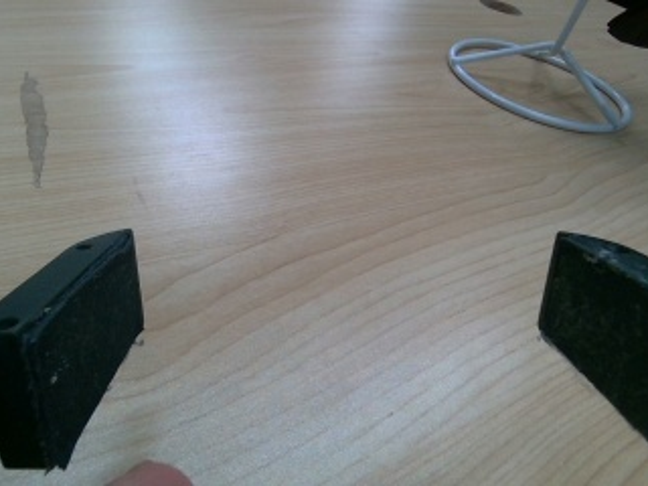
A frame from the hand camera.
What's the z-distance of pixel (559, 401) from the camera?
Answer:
14.6 cm.
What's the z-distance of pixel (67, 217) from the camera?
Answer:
15.3 cm.
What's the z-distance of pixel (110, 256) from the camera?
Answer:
7.7 cm.
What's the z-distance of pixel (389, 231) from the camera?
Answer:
18.6 cm.
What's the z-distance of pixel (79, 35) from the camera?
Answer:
25.0 cm.
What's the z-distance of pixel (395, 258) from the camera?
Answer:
17.6 cm.
